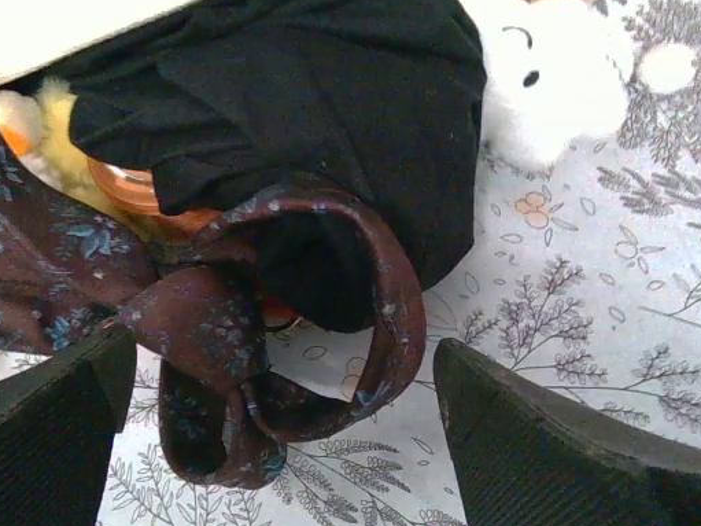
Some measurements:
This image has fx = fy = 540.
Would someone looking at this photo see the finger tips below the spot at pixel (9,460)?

No.

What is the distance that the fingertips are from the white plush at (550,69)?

Approximately 15.4 cm.

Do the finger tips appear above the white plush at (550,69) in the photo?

No.

